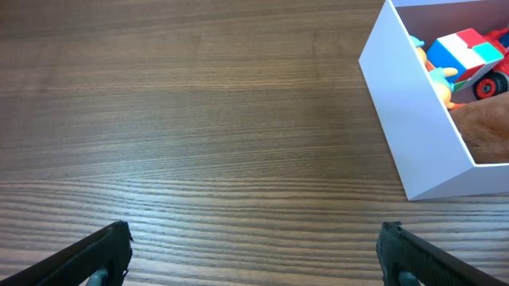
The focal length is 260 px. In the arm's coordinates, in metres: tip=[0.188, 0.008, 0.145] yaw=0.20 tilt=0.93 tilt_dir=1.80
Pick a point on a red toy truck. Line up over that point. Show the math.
Red toy truck: at (490, 86)
Where the gripper would land: (259, 259)
Offset right in the picture ≈ 0.261 m
Offset up in the picture ≈ 0.180 m
Picture right, in the arm's axes = (cos(yaw), sin(yaw)) = (cos(0.20), sin(0.20)) = (0.980, 0.199)
Picture up, in the arm's axes = (-sin(yaw), cos(yaw)) = (-0.199, 0.980)
Move = offset right × picture right + offset up × picture up = 0.261 × (0.980, 0.199) + 0.180 × (-0.199, 0.980) = (0.220, 0.228) m
Target = tip + move = (0.188, 0.008) + (0.220, 0.228) = (0.408, 0.236) m
Distance to move = √(0.220² + 0.228²) = 0.317 m
Lined up before moving (within 0.02 m)? 0.317 ≥ 0.02, so no
